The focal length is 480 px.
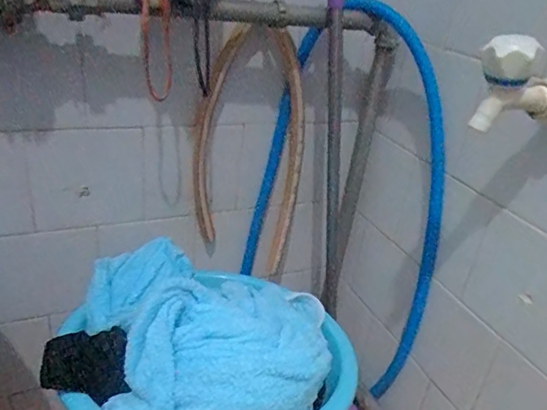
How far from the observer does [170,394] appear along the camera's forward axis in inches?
16.46

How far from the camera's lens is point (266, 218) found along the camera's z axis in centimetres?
81.4

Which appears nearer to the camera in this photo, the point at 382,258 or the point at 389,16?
the point at 389,16

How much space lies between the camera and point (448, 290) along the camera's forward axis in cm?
66.4

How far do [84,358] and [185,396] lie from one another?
13.2 centimetres

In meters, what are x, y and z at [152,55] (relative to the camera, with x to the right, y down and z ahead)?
(-0.140, -0.173, 0.553)

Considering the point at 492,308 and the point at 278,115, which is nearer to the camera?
the point at 492,308

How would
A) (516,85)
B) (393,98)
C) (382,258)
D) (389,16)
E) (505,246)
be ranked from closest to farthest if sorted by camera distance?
(516,85), (505,246), (389,16), (393,98), (382,258)

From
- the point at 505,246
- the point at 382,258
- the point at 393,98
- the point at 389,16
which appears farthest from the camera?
the point at 382,258

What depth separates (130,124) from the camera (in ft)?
2.196

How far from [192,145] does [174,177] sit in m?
0.062

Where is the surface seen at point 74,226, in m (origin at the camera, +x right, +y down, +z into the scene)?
(-0.292, 0.032, 0.702)

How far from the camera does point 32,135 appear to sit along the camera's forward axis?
592mm

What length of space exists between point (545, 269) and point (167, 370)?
41.7cm

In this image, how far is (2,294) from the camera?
0.710 meters

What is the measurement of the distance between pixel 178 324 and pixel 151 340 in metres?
0.028

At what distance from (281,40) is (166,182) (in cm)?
26.7

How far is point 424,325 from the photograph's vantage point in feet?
2.359

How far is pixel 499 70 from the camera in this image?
403 mm

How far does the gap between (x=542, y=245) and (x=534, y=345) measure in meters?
0.120

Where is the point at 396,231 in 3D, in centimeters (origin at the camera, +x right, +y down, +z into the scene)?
(20.3, 4.4, 78.7)

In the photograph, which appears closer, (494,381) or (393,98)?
(494,381)

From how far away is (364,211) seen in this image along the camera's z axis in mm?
818
